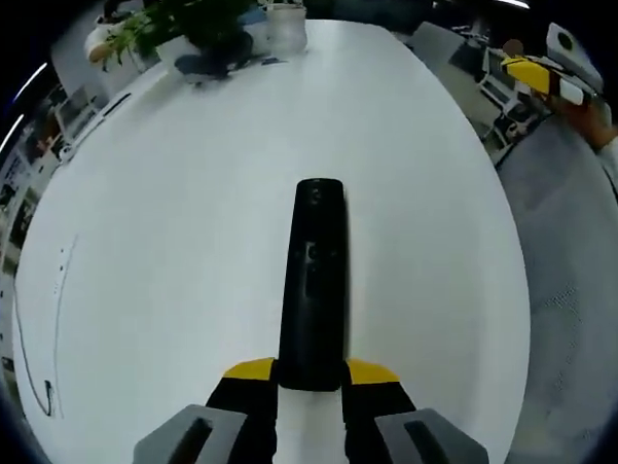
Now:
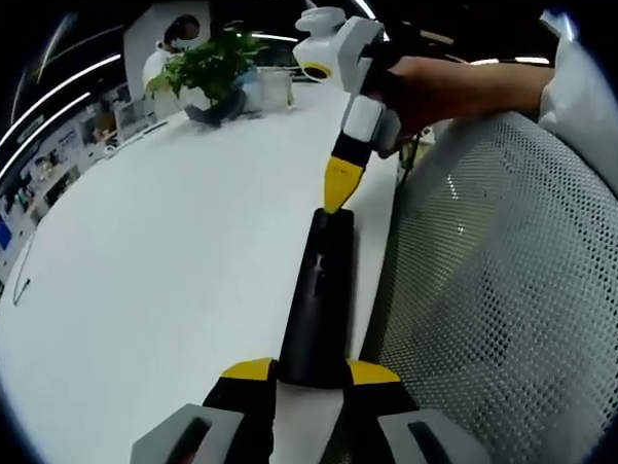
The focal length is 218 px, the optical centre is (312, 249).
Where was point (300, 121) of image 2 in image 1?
[340, 66]
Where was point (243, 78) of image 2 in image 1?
[245, 18]
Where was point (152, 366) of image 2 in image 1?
hidden
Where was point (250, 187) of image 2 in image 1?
[384, 167]
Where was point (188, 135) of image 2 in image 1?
[187, 94]
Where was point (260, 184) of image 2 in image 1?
[392, 162]
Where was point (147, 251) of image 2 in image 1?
hidden
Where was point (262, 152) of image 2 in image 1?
[345, 110]
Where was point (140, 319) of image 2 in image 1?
hidden
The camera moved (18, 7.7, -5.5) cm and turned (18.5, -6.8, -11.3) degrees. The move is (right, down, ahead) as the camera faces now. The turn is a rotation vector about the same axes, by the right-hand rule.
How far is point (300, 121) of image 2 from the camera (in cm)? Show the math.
Same point in image 1: (340, 66)
Lens distortion: too large to triangulate
Depth: about 44.1 cm
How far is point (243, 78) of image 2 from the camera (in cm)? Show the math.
Same point in image 1: (245, 18)
Lens distortion: too large to triangulate
Depth: about 45.3 cm
